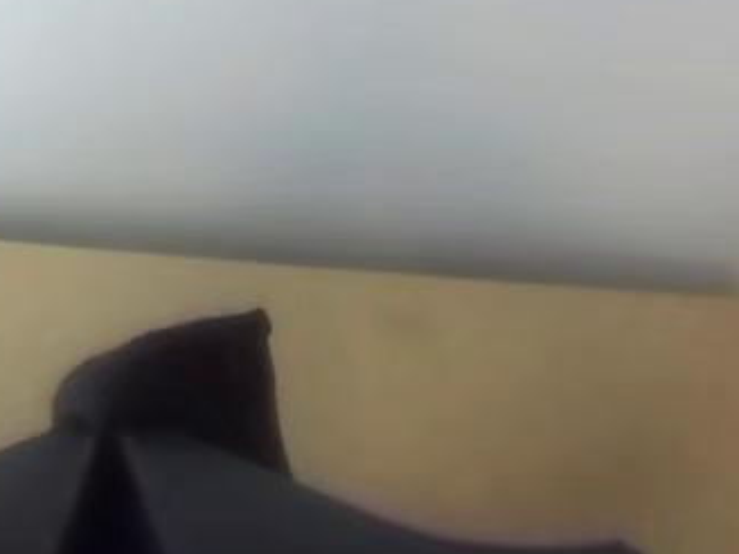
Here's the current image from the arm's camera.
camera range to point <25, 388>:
407mm.
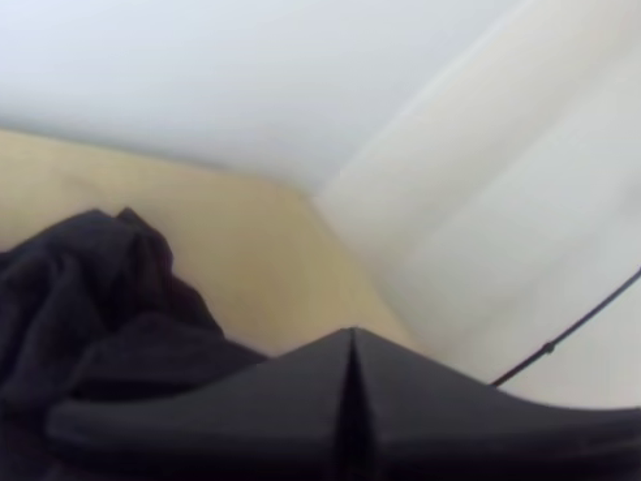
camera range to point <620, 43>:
1168mm.
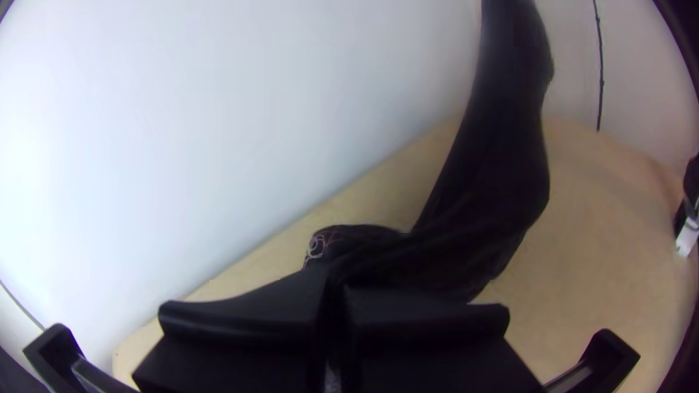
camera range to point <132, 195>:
353mm.
